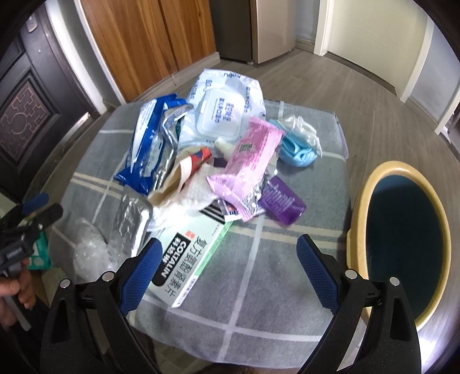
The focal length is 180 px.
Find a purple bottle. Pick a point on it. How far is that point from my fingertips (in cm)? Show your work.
Where the fingertips would meet: pixel (231, 239), depth ≈ 12.9 cm
Purple bottle: pixel (281, 201), depth ≈ 17.5 cm
Ahead = object depth - fingertip depth = 17.5 - 12.9 = 4.6 cm
Right of the fingertips ≈ 5.1 cm
Down from the fingertips ≈ -2.5 cm
Straight-line distance = √(ahead² + right² + down²) = √(4.6² + 5.1² + (-2.5)²) = 7.3 cm
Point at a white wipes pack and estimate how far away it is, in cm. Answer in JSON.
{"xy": [220, 109], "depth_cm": 25.0}
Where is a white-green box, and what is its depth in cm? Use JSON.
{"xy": [195, 256], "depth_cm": 17.1}
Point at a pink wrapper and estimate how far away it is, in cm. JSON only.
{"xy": [247, 161], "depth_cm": 15.9}
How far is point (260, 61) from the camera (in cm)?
76.9
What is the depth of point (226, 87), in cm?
26.7
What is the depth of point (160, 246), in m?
0.105
